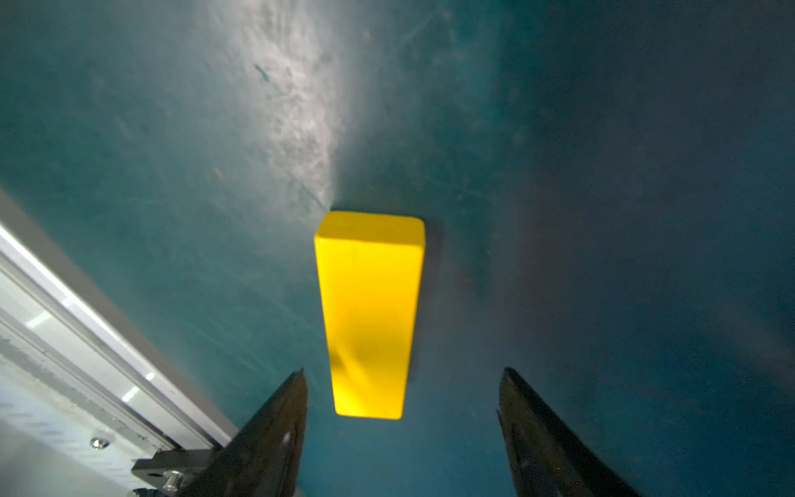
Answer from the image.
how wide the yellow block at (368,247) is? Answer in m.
0.03 m, roughly.

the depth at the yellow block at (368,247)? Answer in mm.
73 mm or so.

